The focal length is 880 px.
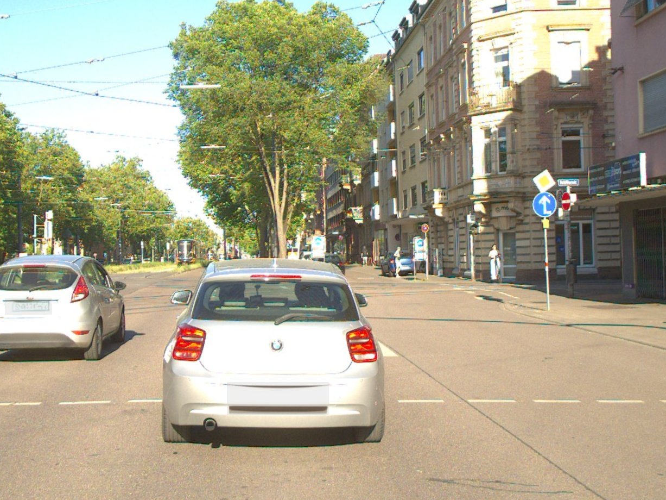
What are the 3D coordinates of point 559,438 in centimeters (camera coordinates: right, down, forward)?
(185, 147, 728)

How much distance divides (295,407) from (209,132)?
49.8 metres

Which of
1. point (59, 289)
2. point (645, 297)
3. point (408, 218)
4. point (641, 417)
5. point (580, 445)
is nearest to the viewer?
point (580, 445)

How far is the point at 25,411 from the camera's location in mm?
8226

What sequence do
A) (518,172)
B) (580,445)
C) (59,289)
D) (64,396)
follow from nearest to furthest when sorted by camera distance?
(580,445) < (64,396) < (59,289) < (518,172)

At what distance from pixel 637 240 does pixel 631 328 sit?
10204 mm

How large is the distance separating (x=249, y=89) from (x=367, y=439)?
47.7 m

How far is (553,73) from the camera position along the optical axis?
4192 cm

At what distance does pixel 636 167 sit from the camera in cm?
2353

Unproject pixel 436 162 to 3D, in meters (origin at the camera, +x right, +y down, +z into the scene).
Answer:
(6.31, -5.08, 53.75)

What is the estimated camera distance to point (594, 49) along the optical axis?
138 ft

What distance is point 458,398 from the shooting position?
919cm

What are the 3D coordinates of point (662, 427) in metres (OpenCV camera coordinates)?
(2.86, 1.47, 7.78)

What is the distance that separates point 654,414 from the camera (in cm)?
840

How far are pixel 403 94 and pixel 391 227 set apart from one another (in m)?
13.1

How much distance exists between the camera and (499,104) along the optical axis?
41.6 m

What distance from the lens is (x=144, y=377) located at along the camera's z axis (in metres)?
10.4

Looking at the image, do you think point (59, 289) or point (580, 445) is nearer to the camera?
point (580, 445)

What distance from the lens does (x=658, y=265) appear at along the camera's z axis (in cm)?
2551

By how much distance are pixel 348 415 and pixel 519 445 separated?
5.32 feet

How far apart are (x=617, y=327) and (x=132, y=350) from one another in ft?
31.5

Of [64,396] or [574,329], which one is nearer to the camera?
[64,396]

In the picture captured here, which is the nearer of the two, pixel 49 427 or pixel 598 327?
pixel 49 427
